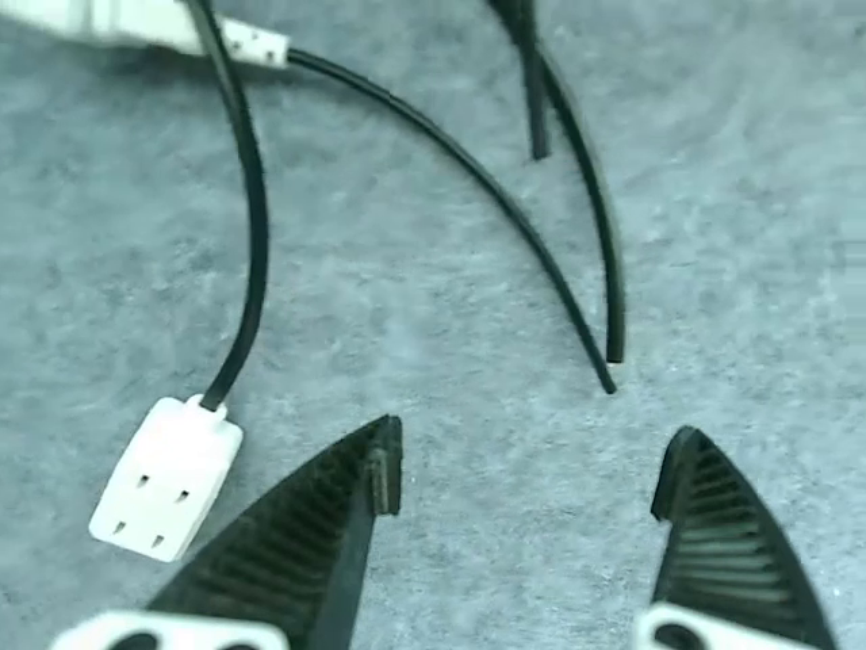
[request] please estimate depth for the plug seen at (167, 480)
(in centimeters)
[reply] 17.8 cm
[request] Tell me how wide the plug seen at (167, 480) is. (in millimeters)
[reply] 29 mm
